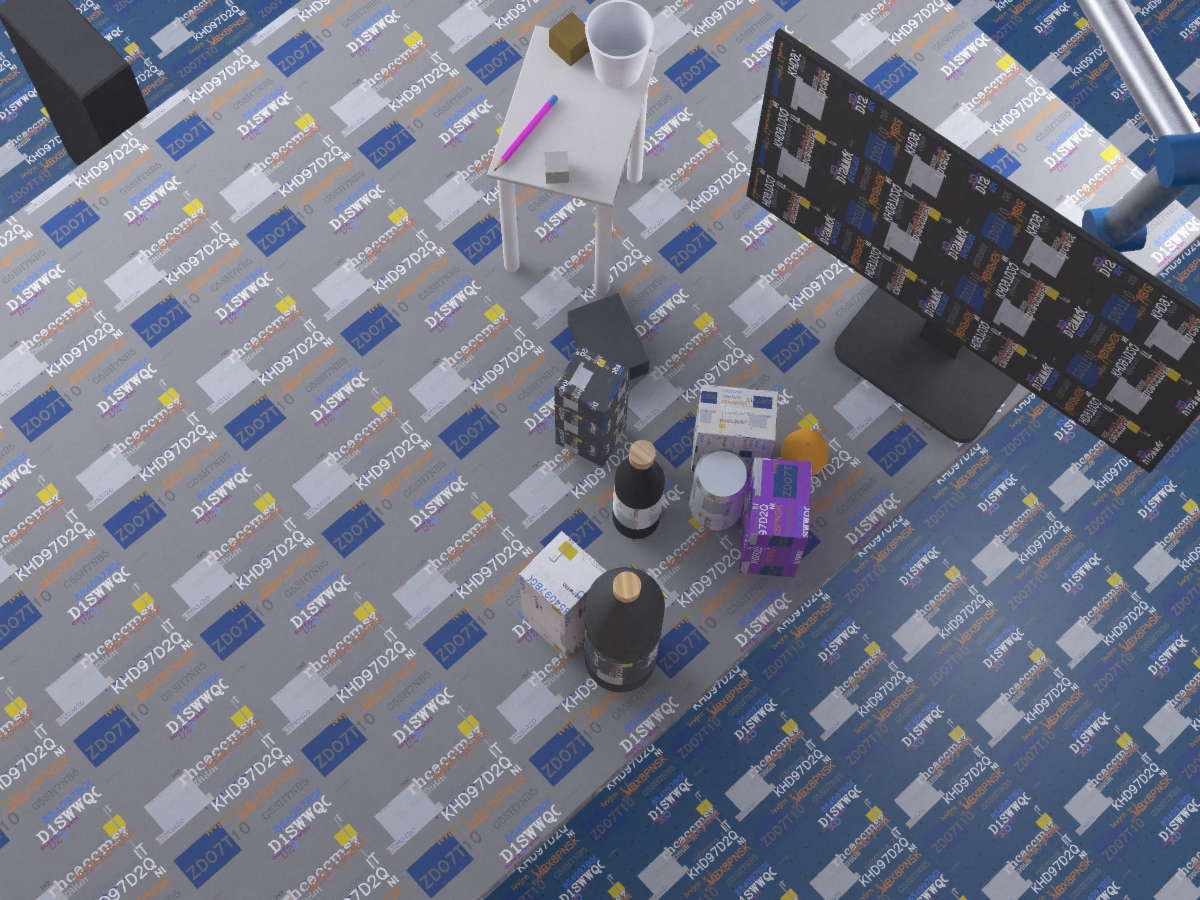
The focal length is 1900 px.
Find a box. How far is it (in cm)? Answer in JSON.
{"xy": [735, 423], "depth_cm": 226.1}
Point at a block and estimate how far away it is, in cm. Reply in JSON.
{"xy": [556, 167], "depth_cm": 221.6}
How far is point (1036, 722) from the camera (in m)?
3.233
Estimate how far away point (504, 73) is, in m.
2.609
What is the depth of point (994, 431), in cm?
341.9
